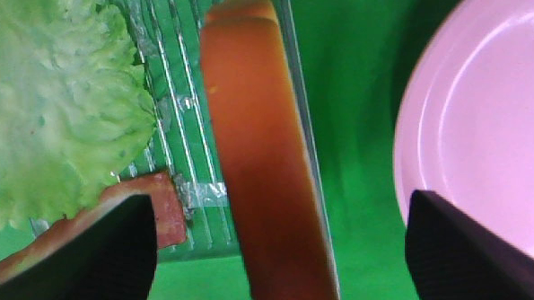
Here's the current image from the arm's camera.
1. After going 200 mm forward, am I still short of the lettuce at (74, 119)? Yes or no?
No.
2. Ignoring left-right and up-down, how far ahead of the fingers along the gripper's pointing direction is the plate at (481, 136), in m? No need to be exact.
Approx. 0.10 m.
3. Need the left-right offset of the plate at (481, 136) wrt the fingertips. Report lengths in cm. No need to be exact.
Right 10 cm.
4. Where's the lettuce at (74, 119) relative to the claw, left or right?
Left.
